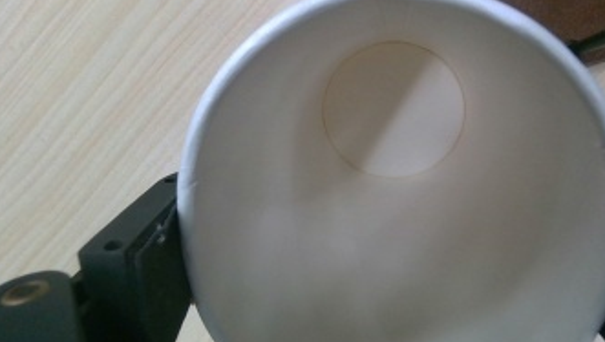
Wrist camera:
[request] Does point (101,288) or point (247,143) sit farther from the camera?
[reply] point (247,143)
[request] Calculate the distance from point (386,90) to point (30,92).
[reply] around 8.1 in
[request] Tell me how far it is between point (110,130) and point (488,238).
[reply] around 8.2 in
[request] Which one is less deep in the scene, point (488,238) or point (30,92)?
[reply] point (488,238)
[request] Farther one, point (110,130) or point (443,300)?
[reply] point (110,130)
